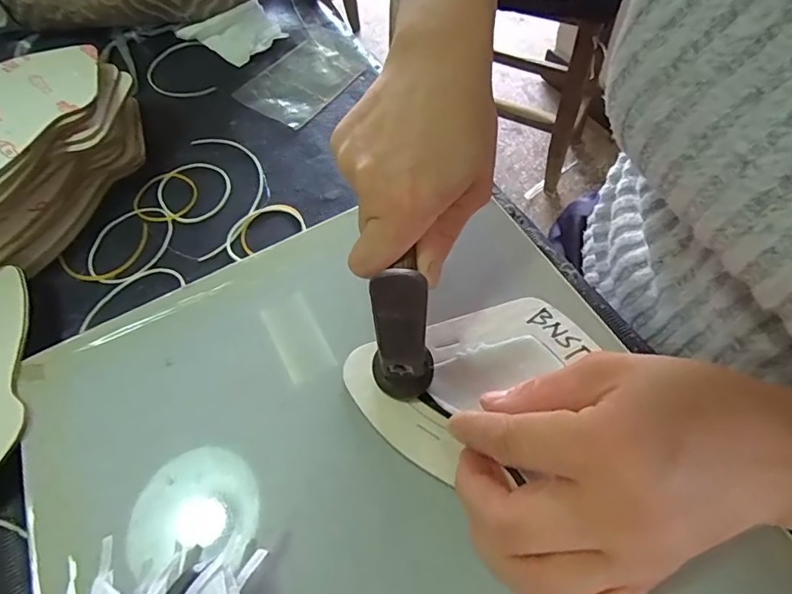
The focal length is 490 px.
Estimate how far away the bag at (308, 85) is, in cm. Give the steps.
Edges: (261, 114), (356, 43)
Actual size ≈ 10.3 cm
Size in pixels = sqrt((356 - 261)^2 + (114 - 43)^2) = 119 px
Distance = focal length * actual size / size in pixels = 490 * 10.3 / 119 = 42.4 cm
